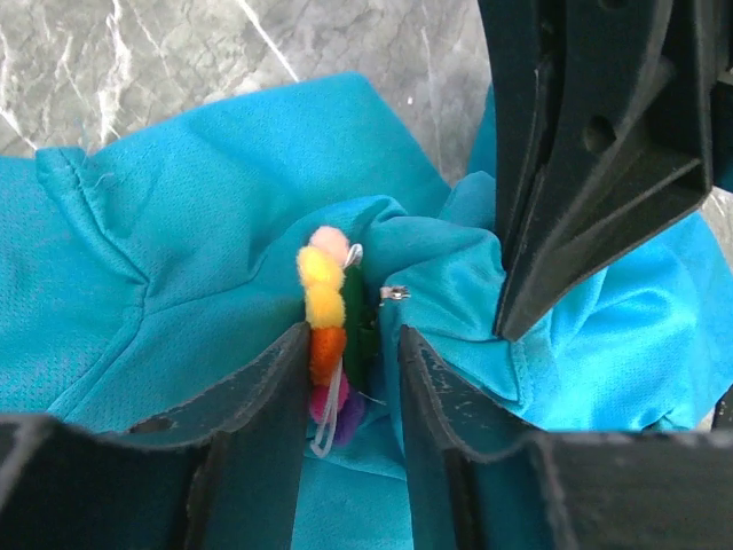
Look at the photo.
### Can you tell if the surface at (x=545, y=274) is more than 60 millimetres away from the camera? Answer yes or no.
Yes

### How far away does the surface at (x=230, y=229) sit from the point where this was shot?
16.3 centimetres

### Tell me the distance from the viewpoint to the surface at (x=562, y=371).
21.1 centimetres

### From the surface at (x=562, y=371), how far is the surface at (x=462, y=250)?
9.5 centimetres

